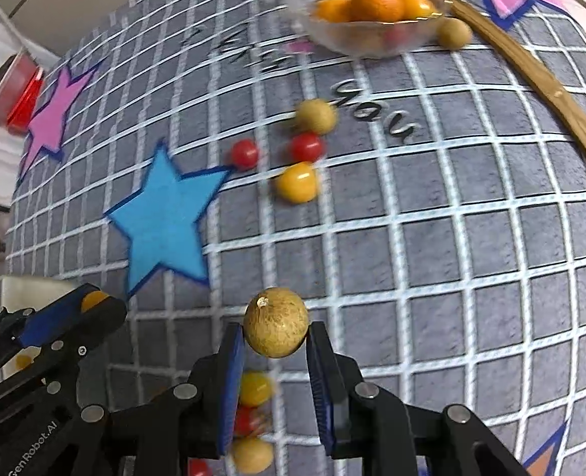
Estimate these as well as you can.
how far apart the brown longan located at (x=275, y=330) and the yellow tomato located at (x=297, y=183)
(Unit: mm) Digits only.

96

how far apart the point at (x=222, y=130) and the point at (x=487, y=385)
(Unit: mm) Digits only.

250

how far apart the point at (x=487, y=233) and the point at (x=20, y=178)
(Unit: mm) Digits only.

569

how far apart the point at (x=217, y=66) and the point at (x=194, y=293)
(Unit: mm) Digits only.

194

Estimate how far from the lens the point at (x=487, y=385) is. (Unit: mm) Digits only.

138

The brown longan located at (x=275, y=330) — depth? (Unit: mm) Digits only.

107

